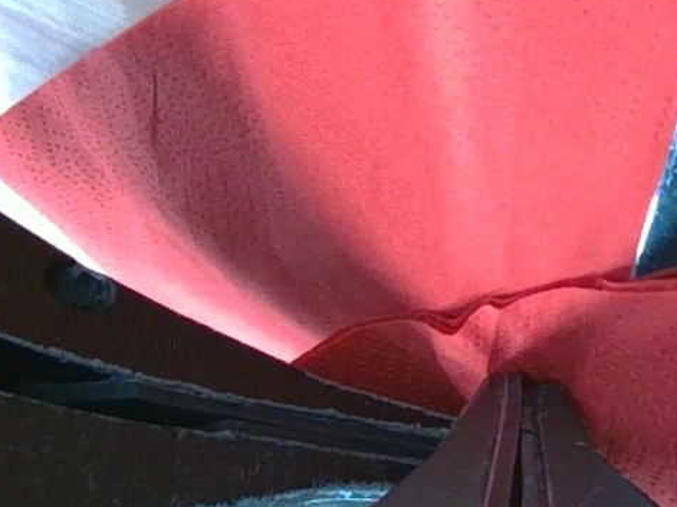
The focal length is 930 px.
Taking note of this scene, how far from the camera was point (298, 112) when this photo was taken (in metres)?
0.135

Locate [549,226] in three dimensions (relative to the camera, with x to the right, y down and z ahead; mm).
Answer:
(27, -4, 116)

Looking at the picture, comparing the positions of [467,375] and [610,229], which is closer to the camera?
[610,229]

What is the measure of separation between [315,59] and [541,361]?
0.052 m

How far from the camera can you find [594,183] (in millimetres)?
106

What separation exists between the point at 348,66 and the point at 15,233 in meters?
0.049

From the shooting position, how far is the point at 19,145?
0.645 ft

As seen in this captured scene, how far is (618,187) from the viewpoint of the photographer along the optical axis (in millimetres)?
103

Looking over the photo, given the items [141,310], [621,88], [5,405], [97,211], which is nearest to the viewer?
[621,88]

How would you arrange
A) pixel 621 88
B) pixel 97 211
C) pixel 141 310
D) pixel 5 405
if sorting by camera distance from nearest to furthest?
pixel 621 88 < pixel 5 405 < pixel 141 310 < pixel 97 211

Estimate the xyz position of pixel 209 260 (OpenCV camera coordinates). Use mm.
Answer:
(-23, 2, 180)

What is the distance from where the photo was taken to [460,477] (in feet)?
0.322

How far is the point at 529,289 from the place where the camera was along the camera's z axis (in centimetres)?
12.6

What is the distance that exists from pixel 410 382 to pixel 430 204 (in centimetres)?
3.6

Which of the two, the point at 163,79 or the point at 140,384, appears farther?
the point at 163,79

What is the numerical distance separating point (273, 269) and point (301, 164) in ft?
0.102

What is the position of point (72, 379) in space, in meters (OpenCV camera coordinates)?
(-0.034, 0.017, 0.130)

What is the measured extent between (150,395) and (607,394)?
0.202 ft

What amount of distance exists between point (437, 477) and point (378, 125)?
49 mm

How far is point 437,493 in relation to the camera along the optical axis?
0.308ft

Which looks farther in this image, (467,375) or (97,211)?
(97,211)

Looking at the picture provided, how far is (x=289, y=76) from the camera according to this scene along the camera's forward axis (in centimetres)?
13.1

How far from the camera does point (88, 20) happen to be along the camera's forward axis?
15.9cm
